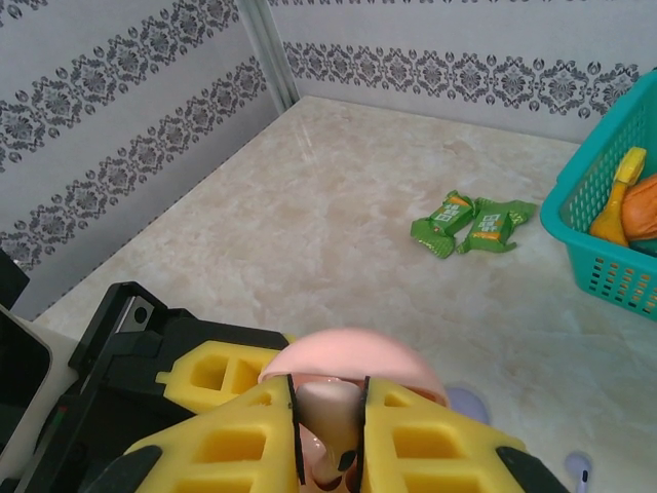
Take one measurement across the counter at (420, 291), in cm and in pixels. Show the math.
Real size: about 66.8 cm
Endpoints: (107, 261), (626, 311)
Apparent size = sqrt((626 - 107)^2 + (311 - 261)^2) = 521 px
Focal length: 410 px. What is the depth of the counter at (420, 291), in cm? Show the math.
Distance = focal length * real size / apparent size = 410 * 66.8 / 521 = 52.6 cm
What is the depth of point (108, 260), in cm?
62.7
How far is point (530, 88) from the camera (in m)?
0.515
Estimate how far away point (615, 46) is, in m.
0.426
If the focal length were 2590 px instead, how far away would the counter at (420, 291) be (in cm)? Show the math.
Distance = focal length * real size / apparent size = 2590 * 66.8 / 521 = 332.1 cm
